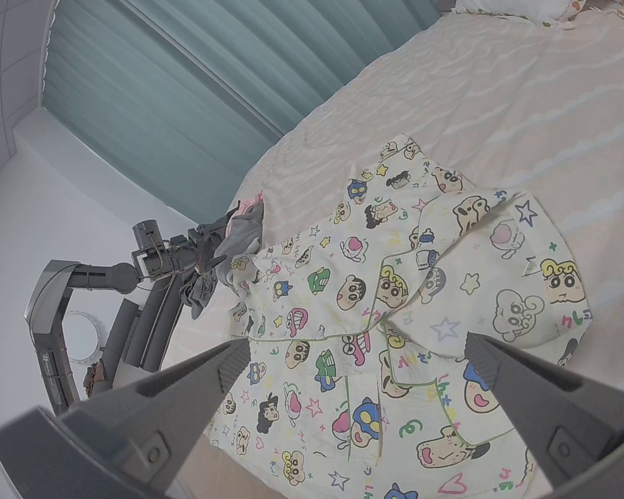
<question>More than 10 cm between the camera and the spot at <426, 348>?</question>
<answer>Yes.</answer>
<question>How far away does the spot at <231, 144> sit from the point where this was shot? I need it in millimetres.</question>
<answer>1727 mm.</answer>
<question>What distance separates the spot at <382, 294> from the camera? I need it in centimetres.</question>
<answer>24.9 cm.</answer>
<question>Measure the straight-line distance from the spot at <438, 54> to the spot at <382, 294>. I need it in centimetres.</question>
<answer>70.3 cm.</answer>
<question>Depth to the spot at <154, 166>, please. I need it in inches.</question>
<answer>78.8 in.</answer>
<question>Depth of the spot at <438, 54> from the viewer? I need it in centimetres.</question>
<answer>45.6 cm.</answer>
